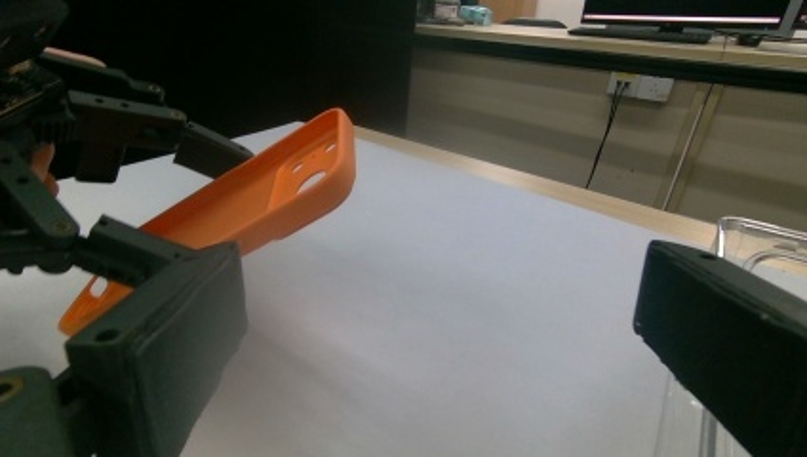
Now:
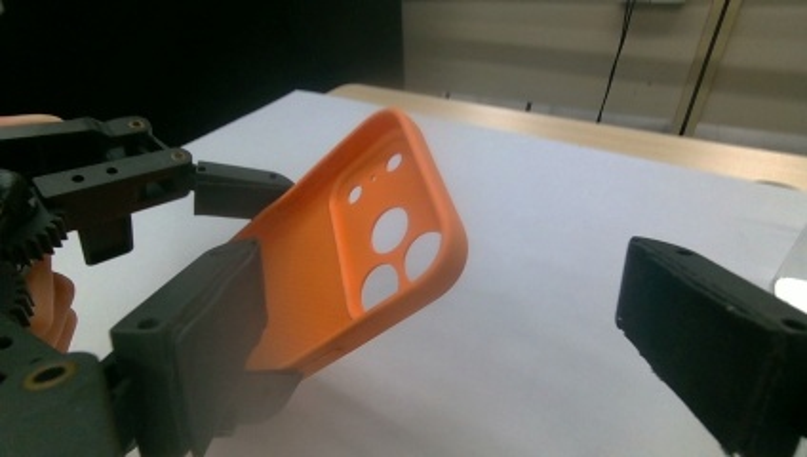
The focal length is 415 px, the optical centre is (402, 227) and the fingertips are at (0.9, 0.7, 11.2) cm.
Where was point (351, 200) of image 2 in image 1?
[293, 171]
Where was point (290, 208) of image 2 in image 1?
[247, 176]
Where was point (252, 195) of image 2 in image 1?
[220, 155]
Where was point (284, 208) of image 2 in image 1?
[242, 175]
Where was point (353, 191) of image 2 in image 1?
[297, 166]
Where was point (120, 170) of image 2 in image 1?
[131, 107]
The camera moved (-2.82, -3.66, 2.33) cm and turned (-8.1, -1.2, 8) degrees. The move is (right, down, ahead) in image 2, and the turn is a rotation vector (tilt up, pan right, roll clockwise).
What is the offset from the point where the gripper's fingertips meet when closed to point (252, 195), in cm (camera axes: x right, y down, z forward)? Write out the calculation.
In image 1: (220, 155)
Lens distortion: small
With the camera's turn undone = (220, 155) rotated by (8.1, 1.2, -8) degrees = (212, 120)
Disparity in y = 120 - 195 = -75 px
Pixels from centre = 120 - 227 = -107 px
Depth = (focal length * move down - pixels from centre * move ahead) / disparity = (415 * (-3.66) - (-107) * 2.33) / (-75) = (-1518.9 - (-249.31)) / (-75) = -1269.59 / (-75) = 16.9 cm
Right of the camera = (x - centre x) * depth / focal length = (252 - 402) * 16.9 / 415 = -6.1 cm
Down from the camera = (y - centre y) * depth / focal length = (195 - 227) * 16.9 / 415 = -1.3 cm
Offset = (right, down, depth) - fingertips = (-6.1, -1.3, 16.9) - (0.9, 0.7, 11.2) = (-7.0, -2.0, 5.7) cm
Is that point where the fingertips would close? no
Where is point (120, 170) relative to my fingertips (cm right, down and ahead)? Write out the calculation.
In image 1: (131, 107)
Lens distortion: small
With the camera's turn undone = (131, 107) rotated by (8.1, 1.2, -8) degrees = (113, 83)
Disparity in y = 83 - 170 = -87 px
Pixels from centre = 83 - 227 = -144 px
Depth = (focal length * move down - pixels from centre * move ahead) / disparity = (415 * (-3.66) - (-144) * 2.33) / (-87) = (-1518.9 - (-335.52)) / (-87) = -1183.38 / (-87) = 13.6 cm
Right of the camera = (x - centre x) * depth / focal length = (120 - 402) * 13.6 / 415 = -9.2 cm
Down from the camera = (y - centre y) * depth / focal length = (170 - 227) * 13.6 / 415 = -1.9 cm
Offset = (right, down, depth) - fingertips = (-9.2, -1.9, 13.6) - (0.9, 0.7, 11.2) = (-10.1, -2.6, 2.4) cm
Is that point where the fingertips would close? no
